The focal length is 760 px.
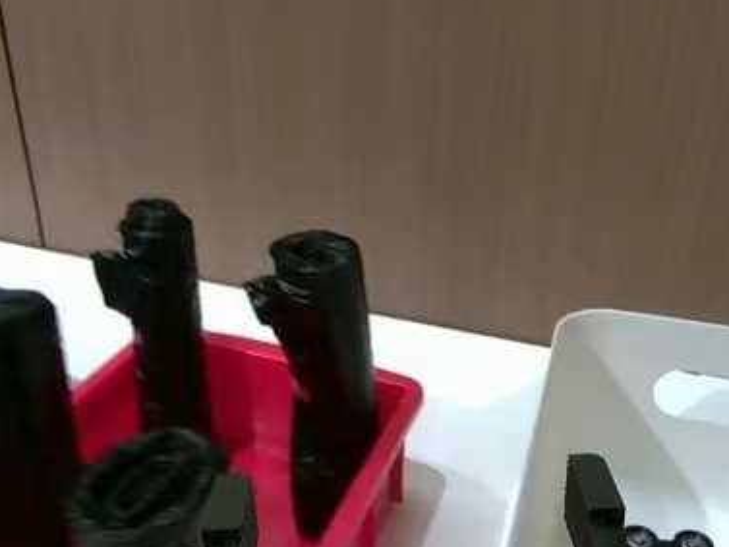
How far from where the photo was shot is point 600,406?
1.390ft

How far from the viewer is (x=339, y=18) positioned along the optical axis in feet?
1.76

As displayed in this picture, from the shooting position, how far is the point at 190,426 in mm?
448

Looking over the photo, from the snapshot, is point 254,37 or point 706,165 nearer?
point 706,165

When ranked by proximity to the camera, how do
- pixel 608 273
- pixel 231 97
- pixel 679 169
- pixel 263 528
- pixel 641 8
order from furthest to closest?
1. pixel 231 97
2. pixel 608 273
3. pixel 679 169
4. pixel 641 8
5. pixel 263 528

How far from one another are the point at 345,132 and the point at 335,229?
8.2cm

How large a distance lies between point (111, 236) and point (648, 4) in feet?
1.60

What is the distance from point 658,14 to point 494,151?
0.14 meters

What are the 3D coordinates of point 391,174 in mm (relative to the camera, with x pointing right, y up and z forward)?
(21, 75, 577)

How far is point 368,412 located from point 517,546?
0.13 meters

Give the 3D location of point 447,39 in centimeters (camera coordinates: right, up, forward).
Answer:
(5.7, 16.1, 51.8)

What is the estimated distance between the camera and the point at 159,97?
0.62 metres

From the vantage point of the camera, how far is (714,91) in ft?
1.55

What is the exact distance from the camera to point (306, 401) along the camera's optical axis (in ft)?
1.26

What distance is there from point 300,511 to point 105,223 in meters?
0.39

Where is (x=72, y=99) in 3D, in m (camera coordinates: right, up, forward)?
(-0.246, 0.148, 0.646)

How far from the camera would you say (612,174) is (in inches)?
20.48

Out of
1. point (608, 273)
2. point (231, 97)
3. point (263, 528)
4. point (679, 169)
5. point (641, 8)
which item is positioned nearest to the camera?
point (263, 528)

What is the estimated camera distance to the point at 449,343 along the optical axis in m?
0.60

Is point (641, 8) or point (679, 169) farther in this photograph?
point (679, 169)

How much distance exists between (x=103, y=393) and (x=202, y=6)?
0.996 feet

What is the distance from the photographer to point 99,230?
0.70m

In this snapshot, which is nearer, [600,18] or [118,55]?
[600,18]
